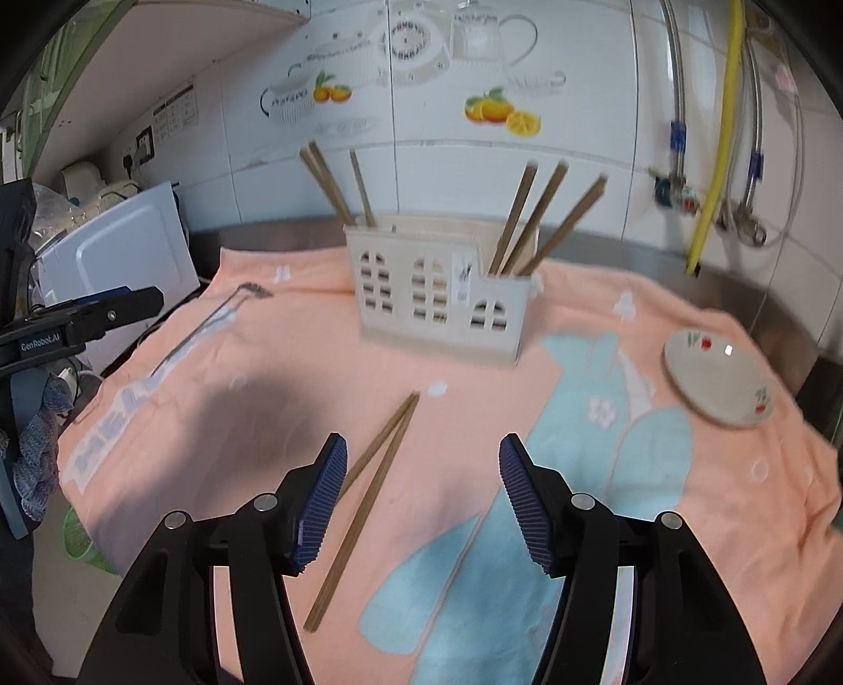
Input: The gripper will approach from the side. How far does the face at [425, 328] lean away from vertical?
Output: 3°
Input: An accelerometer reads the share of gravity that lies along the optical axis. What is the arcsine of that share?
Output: 37°
